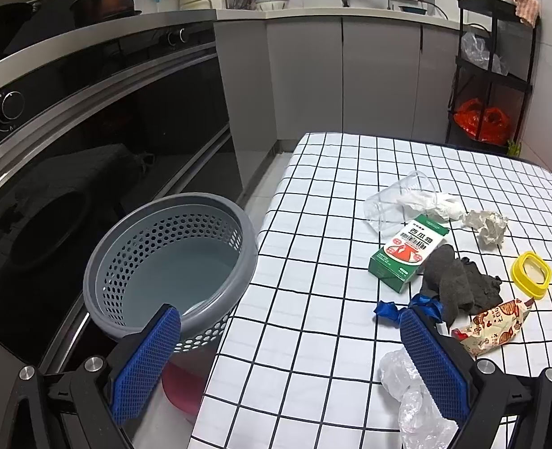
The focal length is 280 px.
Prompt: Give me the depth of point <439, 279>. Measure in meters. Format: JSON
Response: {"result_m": 0.258}

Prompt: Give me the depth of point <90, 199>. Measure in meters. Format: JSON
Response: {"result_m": 0.419}

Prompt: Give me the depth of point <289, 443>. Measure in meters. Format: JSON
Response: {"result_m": 0.183}

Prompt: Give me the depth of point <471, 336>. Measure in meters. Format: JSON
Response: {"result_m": 0.199}

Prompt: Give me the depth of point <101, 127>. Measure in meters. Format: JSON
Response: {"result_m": 0.414}

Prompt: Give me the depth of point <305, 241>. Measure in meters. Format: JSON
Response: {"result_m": 0.371}

